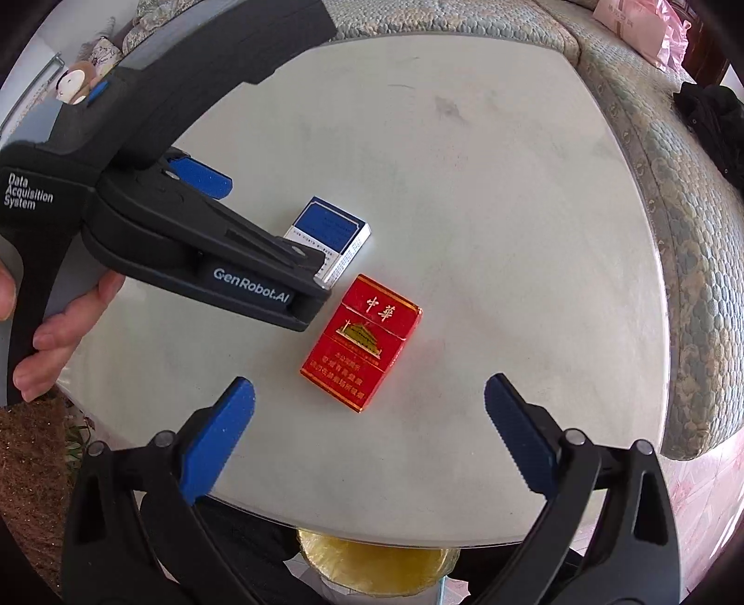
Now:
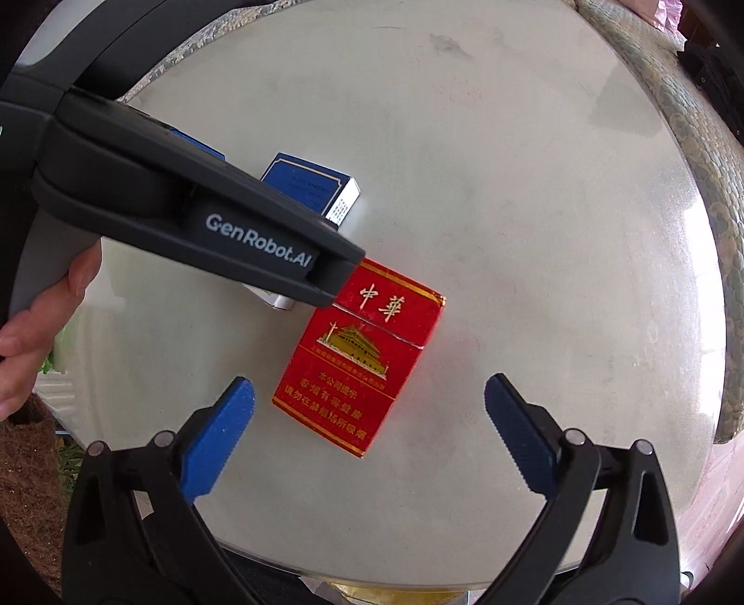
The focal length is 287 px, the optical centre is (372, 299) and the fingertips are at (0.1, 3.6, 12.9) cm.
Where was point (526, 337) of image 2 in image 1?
[480, 342]
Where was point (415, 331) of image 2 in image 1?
[400, 329]
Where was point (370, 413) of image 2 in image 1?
[368, 381]
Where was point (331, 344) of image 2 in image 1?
[345, 333]
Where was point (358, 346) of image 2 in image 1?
[363, 336]
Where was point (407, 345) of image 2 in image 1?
[394, 337]
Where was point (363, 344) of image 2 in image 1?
[366, 335]
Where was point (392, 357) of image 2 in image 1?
[385, 344]
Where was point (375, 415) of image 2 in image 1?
[371, 382]
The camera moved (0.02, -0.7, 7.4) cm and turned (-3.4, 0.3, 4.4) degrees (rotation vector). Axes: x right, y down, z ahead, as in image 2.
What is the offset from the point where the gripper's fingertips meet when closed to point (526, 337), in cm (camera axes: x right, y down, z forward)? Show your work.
Match in image 1: (480, 342)
Lens distortion: too large to triangulate
Estimated depth ≈ 14.0 cm
Right of the camera ≈ 8.4 cm
Down from the camera ≈ 2.1 cm
From the fingertips = (right, down, depth) - fingertips = (8.4, 2.1, 14.0) - (0.1, 3.6, 12.9) = (8.3, -1.5, 1.1) cm
Would closing now pinch that exact spot? no
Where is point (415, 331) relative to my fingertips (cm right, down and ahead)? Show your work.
Match in image 1: (400, 329)
Lens distortion: small
Corrected for the turn = (400, 329) rotated by (3.4, -0.3, -4.4) degrees = (400, 310)
Disparity in y = 310 - 331 = -21 px
Pixels from centre = 310 - 299 = 11 px
Depth = (focal length · move down - pixels from centre · move ahead) / disparity = (287 · (-0.7) - 11 · 7.4) / (-21) = (-200.9 - 81.4) / (-21) = -282.3 / (-21) = 13.4 cm
Right of the camera = (x - centre x) · depth / focal length = (415 - 372) · 13.4 / 287 = 2.0 cm
Down from the camera = (y - centre y) · depth / focal length = (331 - 299) · 13.4 / 287 = 1.5 cm
From the fingertips = (right, down, depth) - fingertips = (2.0, 1.5, 13.4) - (0.1, 3.6, 12.9) = (1.9, -2.1, 0.5) cm
Would closing now pinch that exact spot? no
